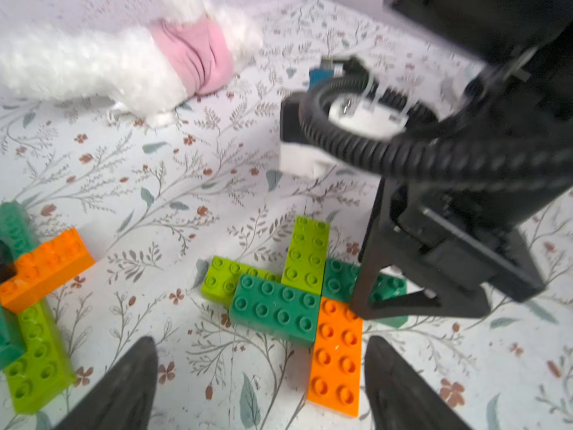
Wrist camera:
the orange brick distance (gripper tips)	13.3 centimetres
